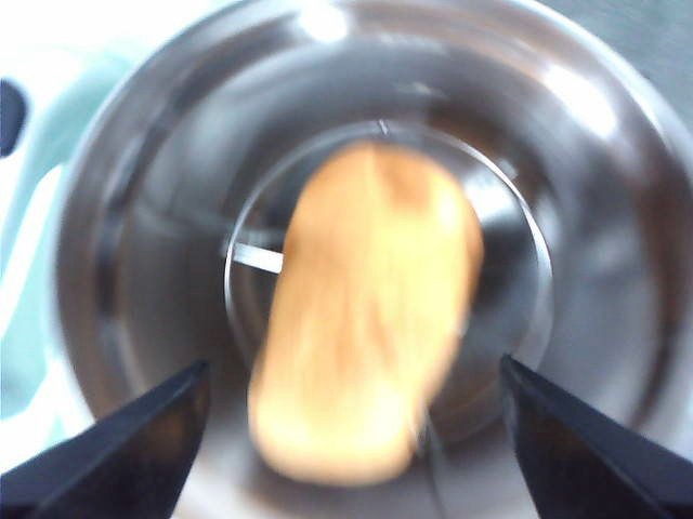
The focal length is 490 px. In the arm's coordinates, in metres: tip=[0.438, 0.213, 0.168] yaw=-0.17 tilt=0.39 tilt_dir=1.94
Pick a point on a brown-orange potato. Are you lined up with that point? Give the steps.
Brown-orange potato: at (363, 314)
Spot straight below the gripper: (361, 371)
Gap right in the image: about -0.001 m
Gap up in the image: about 0.015 m
Image right, in the arm's axes = (cos(yaw), sin(yaw)) = (cos(-0.17), sin(-0.17)) = (0.986, -0.169)
Image up, in the arm's axes = (-sin(yaw), cos(yaw)) = (0.169, 0.986)
Move = gap right * image right + gap up * image up = -0.001 * (0.986, -0.169) + 0.015 * (0.169, 0.986) = (0.002, 0.015) m
Target = tip + move = (0.438, 0.213) + (0.002, 0.015) = (0.440, 0.228) m
Length of the move = sqrt(0.002^2 + 0.015^2) = 0.015 m
Lined up (within 0.02 m)? 0.015 < 0.02, so yes
